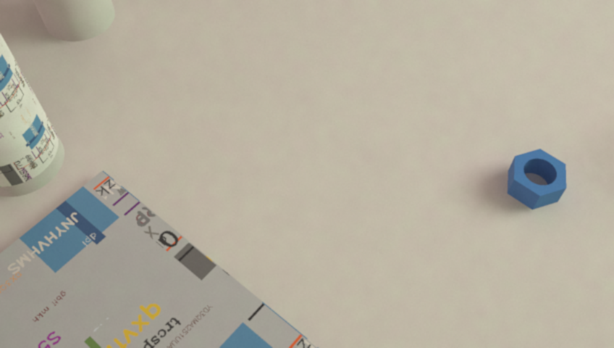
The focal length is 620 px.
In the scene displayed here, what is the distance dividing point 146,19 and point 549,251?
419 mm

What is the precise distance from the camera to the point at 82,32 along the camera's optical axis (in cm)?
57.8

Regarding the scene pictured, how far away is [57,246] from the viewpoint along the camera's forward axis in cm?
45.4

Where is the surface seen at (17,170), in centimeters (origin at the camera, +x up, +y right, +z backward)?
(0.2, -21.8, -46.6)

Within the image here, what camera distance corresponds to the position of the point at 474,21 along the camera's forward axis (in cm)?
59.4

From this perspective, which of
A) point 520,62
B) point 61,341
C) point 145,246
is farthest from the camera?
point 520,62

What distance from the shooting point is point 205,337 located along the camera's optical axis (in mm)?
415

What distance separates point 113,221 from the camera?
1.526 ft

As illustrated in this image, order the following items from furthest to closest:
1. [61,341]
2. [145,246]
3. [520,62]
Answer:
1. [520,62]
2. [145,246]
3. [61,341]

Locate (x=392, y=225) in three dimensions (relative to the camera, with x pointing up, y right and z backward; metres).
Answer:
(-0.039, 0.065, -0.471)

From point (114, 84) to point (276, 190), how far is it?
0.186 m

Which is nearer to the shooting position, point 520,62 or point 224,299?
point 224,299

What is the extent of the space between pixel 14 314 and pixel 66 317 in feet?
0.118

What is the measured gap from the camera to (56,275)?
0.441 metres

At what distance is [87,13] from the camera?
1.854ft

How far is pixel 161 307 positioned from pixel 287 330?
0.089 metres

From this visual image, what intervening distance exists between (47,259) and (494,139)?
0.362m

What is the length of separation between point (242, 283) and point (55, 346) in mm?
130

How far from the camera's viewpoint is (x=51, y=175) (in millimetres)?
495

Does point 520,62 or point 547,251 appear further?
point 520,62

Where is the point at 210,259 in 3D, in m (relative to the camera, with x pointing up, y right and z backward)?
(-0.061, -0.070, -0.448)

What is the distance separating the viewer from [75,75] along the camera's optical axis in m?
0.561

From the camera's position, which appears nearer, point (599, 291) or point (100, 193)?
point (599, 291)
